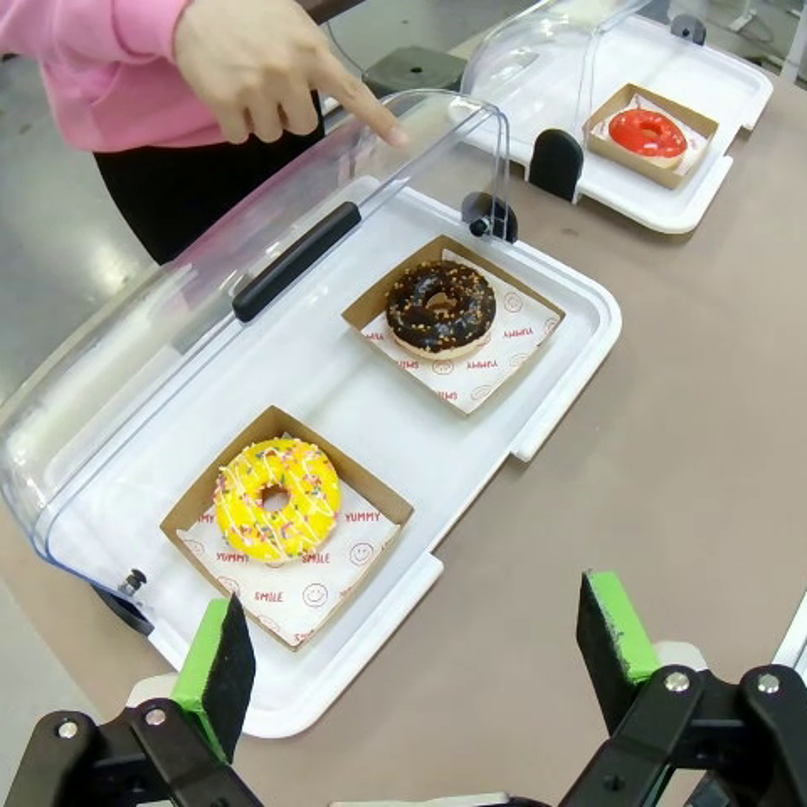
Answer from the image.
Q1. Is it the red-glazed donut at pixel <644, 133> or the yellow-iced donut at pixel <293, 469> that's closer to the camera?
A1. The yellow-iced donut.

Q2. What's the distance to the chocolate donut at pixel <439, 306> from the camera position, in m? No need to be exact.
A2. 0.50 metres.

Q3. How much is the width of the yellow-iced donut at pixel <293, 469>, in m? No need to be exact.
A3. 0.09 metres.

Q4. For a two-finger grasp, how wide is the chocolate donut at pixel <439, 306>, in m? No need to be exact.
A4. 0.09 metres.

